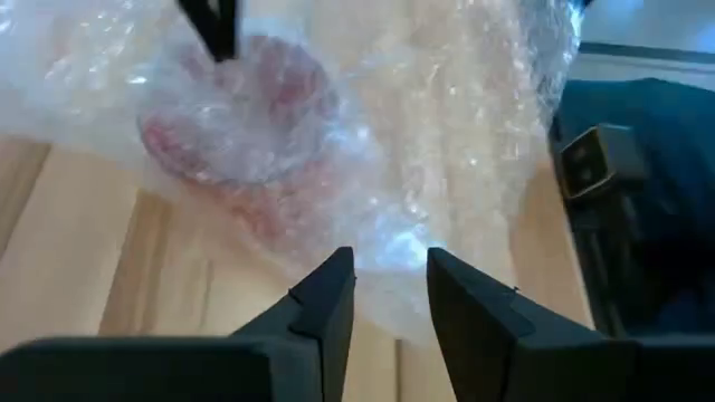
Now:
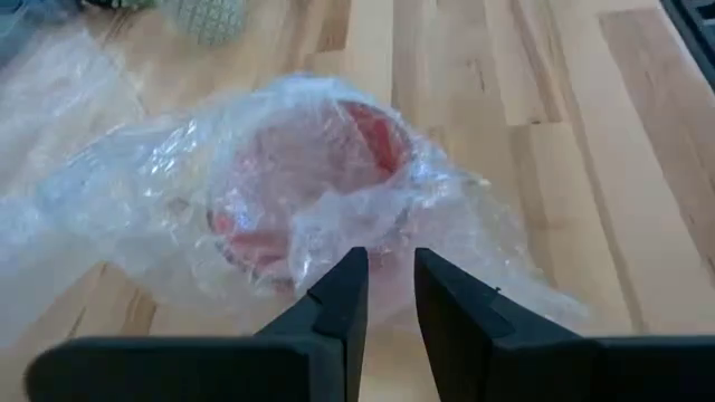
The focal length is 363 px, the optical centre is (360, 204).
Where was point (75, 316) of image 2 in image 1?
out of view
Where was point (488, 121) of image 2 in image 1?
[369, 79]
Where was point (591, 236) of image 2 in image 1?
[434, 180]
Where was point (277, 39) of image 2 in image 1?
out of view
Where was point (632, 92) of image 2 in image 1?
[480, 73]
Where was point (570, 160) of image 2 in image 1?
[428, 120]
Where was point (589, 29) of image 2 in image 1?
[458, 15]
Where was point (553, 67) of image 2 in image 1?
[426, 42]
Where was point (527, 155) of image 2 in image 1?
[396, 113]
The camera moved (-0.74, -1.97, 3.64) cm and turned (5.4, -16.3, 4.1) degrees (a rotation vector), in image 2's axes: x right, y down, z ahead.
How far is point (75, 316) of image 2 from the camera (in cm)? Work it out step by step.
Same point in image 1: out of view, so can't triangulate
Depth by eye ~ 25.9 cm
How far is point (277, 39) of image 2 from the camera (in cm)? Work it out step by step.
Same point in image 1: out of view, so can't triangulate
Depth by eye ~ 38.3 cm
